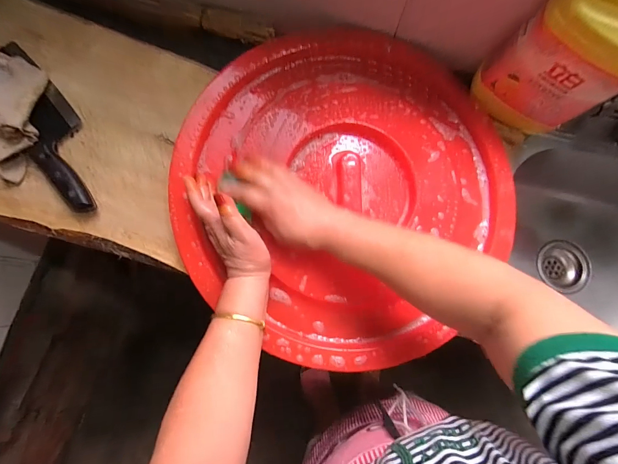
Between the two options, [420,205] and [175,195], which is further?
[420,205]

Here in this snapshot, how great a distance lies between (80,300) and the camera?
1.107 metres

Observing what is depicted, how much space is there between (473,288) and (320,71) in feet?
1.286

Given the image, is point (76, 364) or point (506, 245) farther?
point (76, 364)

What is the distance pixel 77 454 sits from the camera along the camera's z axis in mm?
1215

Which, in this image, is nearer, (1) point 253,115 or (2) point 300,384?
(1) point 253,115

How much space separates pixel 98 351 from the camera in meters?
1.215

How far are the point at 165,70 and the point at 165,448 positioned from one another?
0.487 meters

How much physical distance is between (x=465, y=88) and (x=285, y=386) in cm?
116.9

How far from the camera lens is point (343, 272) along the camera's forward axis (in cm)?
42.8

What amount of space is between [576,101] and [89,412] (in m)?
1.683

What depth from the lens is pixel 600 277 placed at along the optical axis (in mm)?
748

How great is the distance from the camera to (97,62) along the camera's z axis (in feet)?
1.592

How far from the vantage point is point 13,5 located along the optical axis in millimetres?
502

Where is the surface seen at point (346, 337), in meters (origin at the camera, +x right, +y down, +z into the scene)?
(0.052, 0.147, 0.442)

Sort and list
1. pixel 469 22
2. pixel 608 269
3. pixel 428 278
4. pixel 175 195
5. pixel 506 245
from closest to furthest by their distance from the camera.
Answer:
pixel 428 278 < pixel 175 195 < pixel 506 245 < pixel 469 22 < pixel 608 269

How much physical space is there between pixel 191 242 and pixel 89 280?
0.934m

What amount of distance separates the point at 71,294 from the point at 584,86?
138.9 centimetres

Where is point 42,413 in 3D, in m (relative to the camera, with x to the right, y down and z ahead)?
(-0.808, 0.549, 0.962)

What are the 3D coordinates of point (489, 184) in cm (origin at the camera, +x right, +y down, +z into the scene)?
(27.6, -7.2, 48.5)

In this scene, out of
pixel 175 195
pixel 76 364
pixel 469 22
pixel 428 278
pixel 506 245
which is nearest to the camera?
pixel 428 278

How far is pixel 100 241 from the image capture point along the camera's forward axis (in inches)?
17.29

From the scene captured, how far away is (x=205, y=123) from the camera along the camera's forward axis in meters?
0.444
